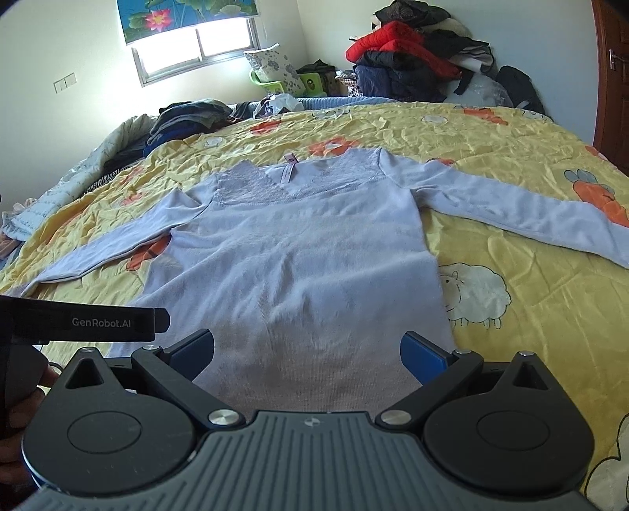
(1) point (475, 261) or point (473, 397) nearer to camera
Reply in plain English.
Solution: Point (473, 397), I think.
(2) So which is further, point (476, 291) or point (452, 342)? Reply in plain English.
Solution: Point (476, 291) is further away.
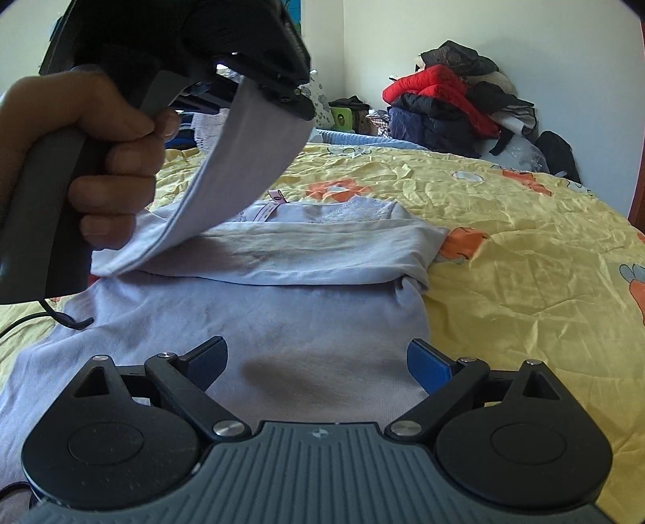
(3) point (343, 192) or point (529, 231) nearer to camera
Reply in plain English.
Solution: Point (529, 231), I think.
(4) So which is further, point (421, 215) or point (408, 57)? Reply in plain English.
Solution: Point (408, 57) is further away.
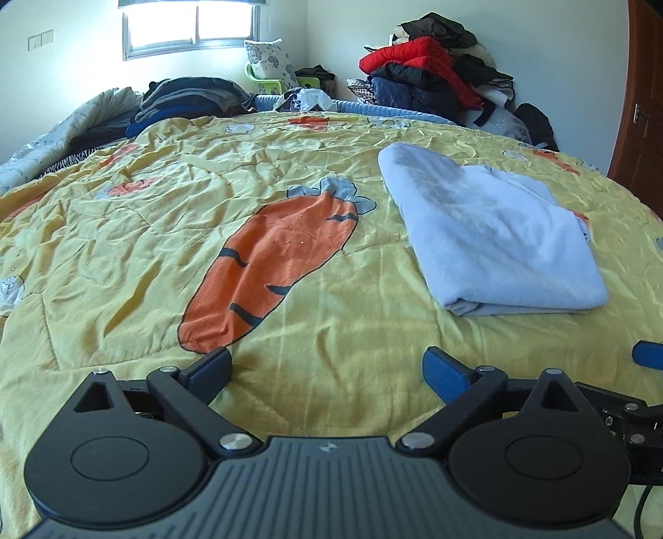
(5) point (257, 103) or point (443, 436) nearer to camera
Reply in plain English.
Solution: Point (443, 436), I think.
(6) So which is further, point (383, 240) or point (224, 44)? Reply in plain English.
Solution: Point (224, 44) is further away.
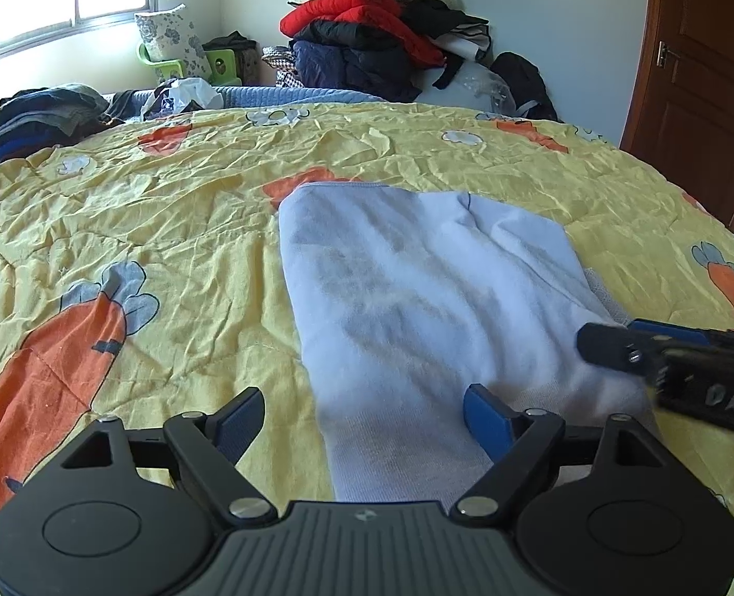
(7) point (244, 145) or point (394, 506) nearer to camera
Reply in plain English.
Solution: Point (394, 506), I think.
(8) So which is further, point (340, 114) or point (441, 146)? Reply in plain English.
Solution: Point (340, 114) is further away.
